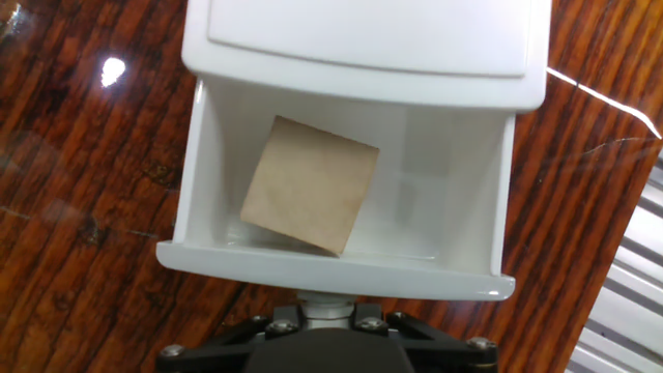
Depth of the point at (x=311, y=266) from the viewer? Around 0.180 metres.
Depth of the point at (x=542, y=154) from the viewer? Around 0.413 metres.
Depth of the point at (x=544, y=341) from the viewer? Around 0.405 metres.
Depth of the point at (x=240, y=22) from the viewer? Around 0.207 metres.
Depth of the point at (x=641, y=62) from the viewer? Around 0.422 metres.
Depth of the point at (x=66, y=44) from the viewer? Around 0.400 metres.
